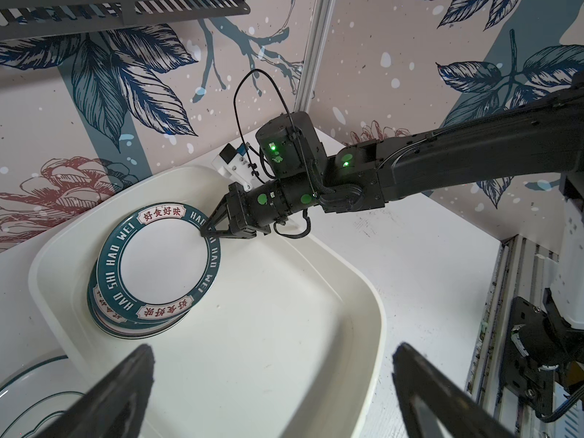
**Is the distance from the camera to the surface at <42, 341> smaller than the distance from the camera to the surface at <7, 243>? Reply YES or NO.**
YES.

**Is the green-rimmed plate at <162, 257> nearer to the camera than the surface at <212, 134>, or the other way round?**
The green-rimmed plate at <162, 257>.

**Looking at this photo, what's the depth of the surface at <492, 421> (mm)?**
About 67 mm.

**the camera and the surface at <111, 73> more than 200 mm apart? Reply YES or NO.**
YES.

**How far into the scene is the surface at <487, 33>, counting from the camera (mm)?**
About 531 mm.

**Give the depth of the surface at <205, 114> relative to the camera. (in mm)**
About 604 mm.

